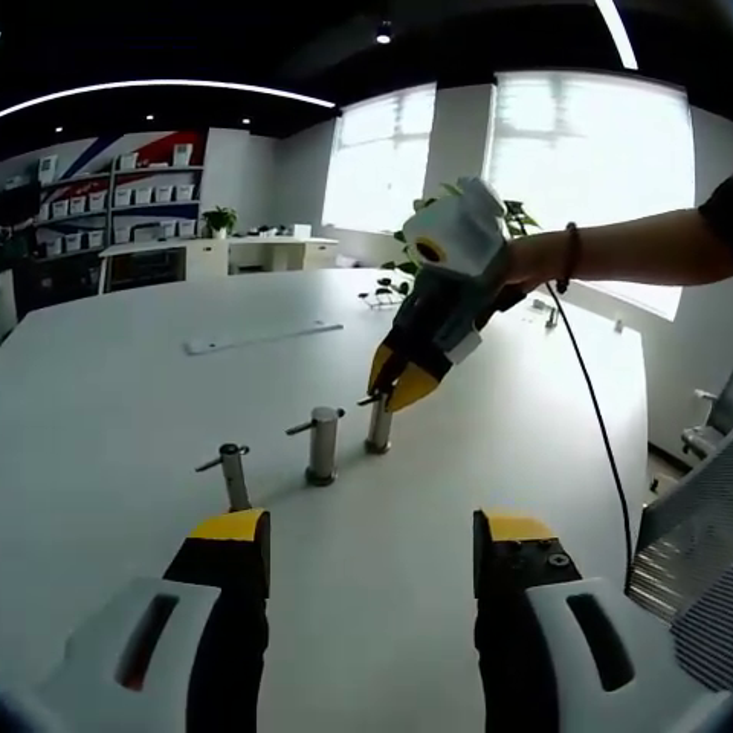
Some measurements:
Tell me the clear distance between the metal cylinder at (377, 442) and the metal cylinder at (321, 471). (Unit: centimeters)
4.5 cm
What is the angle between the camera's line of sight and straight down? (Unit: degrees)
65 degrees
